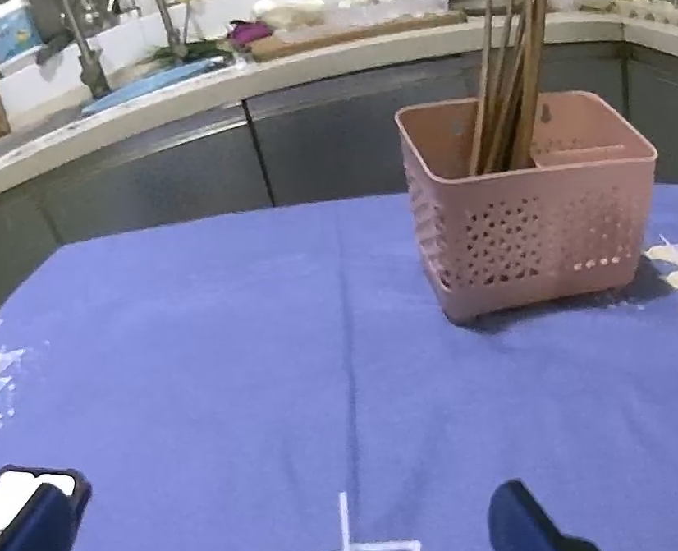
distance from camera to the blue-clothed table at pixel column 272, row 368? Measure in centimetres.
Answer:
Around 31.9 cm.
Need to know the nearer one: the pink perforated utensil basket at pixel column 527, row 218 or the spot at column 292, row 498.
Answer:
The spot at column 292, row 498.
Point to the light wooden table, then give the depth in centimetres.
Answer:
Not visible.
Find which of the spot at column 254, row 173 and the spot at column 604, row 120 lies farther from the camera.
Answer:
The spot at column 254, row 173.
